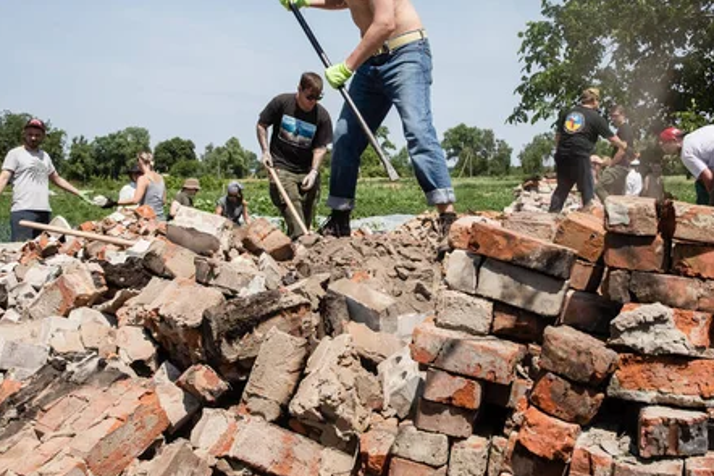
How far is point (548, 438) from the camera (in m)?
2.578
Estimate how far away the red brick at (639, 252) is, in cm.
275.0
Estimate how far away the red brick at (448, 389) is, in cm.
279.1
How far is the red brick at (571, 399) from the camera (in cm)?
262.7
